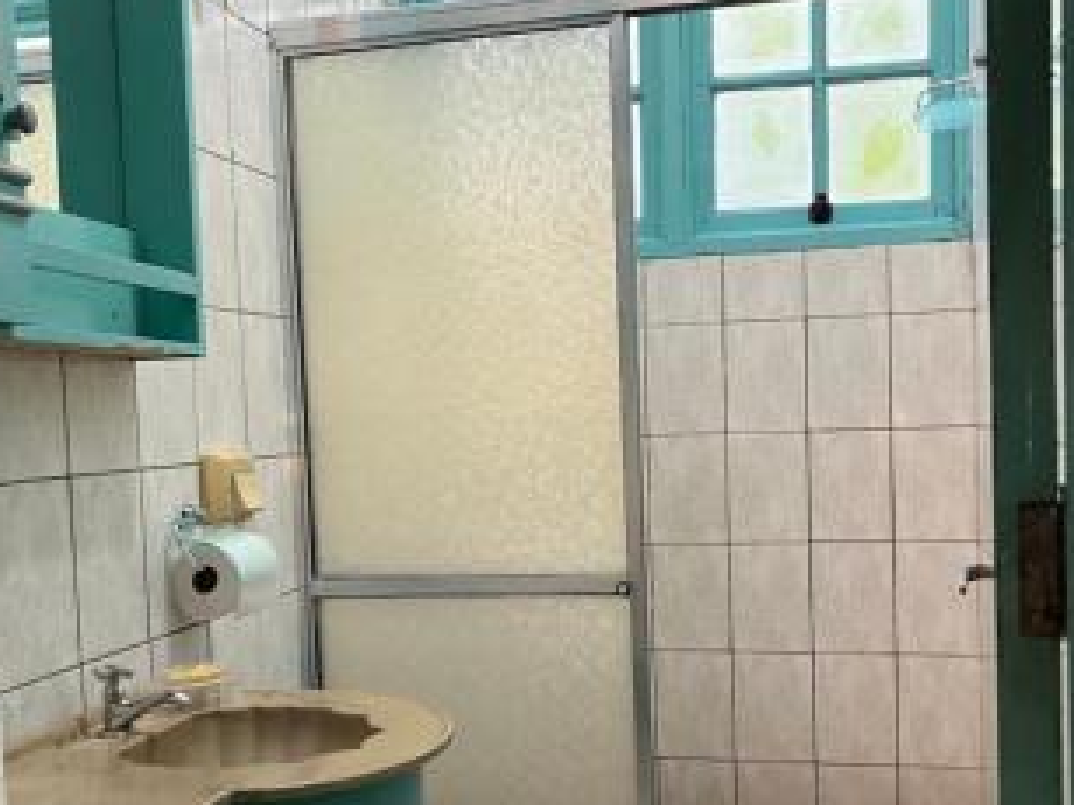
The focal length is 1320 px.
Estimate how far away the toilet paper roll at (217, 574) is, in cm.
195.9
